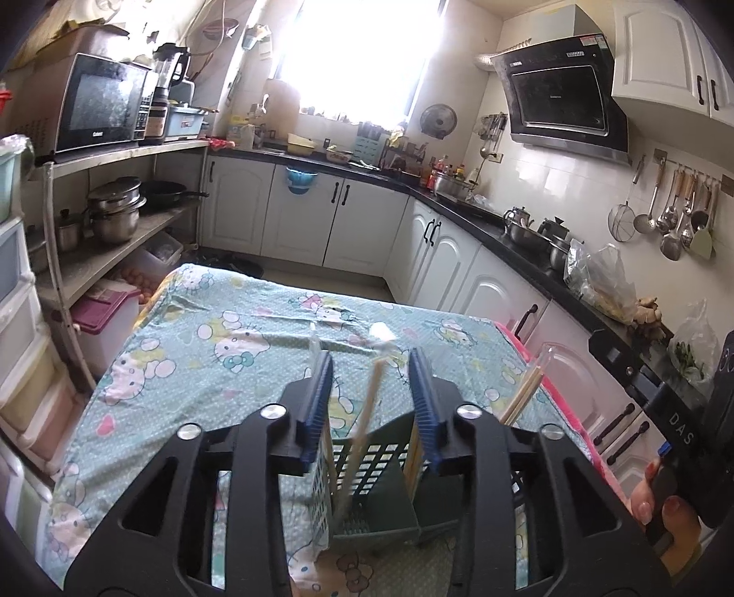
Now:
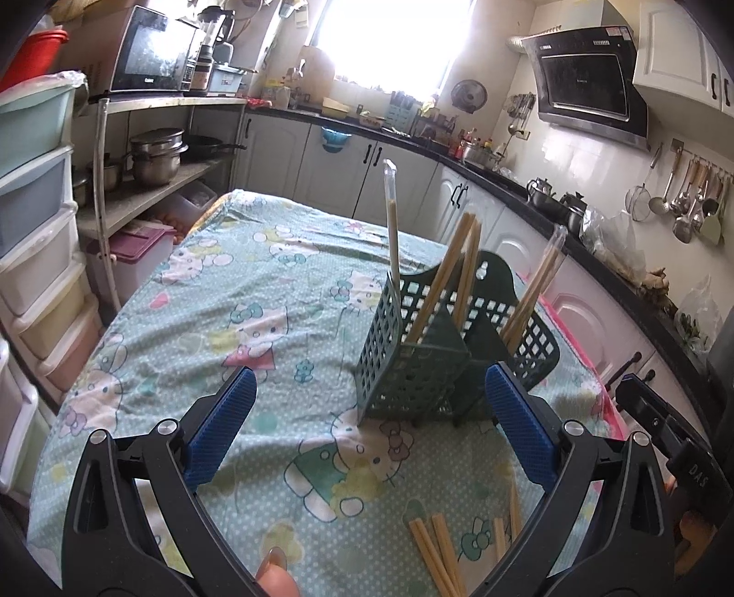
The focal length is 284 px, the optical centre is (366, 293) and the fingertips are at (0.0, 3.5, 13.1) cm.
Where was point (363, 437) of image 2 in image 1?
[319, 576]
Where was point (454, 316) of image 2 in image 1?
[406, 472]
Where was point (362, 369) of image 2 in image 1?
[316, 502]
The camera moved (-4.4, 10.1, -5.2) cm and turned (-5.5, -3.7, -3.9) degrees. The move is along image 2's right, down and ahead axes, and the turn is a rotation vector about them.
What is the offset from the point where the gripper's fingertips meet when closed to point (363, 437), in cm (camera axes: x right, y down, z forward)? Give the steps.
In image 1: (319, 576)
Lens distortion: too large to triangulate
Depth by eye: about 23.0 cm
Right of the camera: about -0.3 cm
Down from the camera: about 12.9 cm
Offset = (right, down, depth) - fingertips = (-0.3, 12.9, 23.0) - (0.0, 3.5, 13.1) = (-0.3, 9.4, 9.9) cm
Between the fingers? no
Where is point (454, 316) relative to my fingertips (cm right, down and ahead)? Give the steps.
In image 1: (406, 472)
Lens distortion: too large to triangulate
Depth by eye: about 24.5 cm
Right of the camera: about 7.9 cm
Down from the camera: about 2.1 cm
Offset = (right, down, depth) - fingertips = (7.9, 2.1, 24.5) - (0.0, 3.5, 13.1) = (7.9, -1.4, 11.4) cm
Between the fingers? no
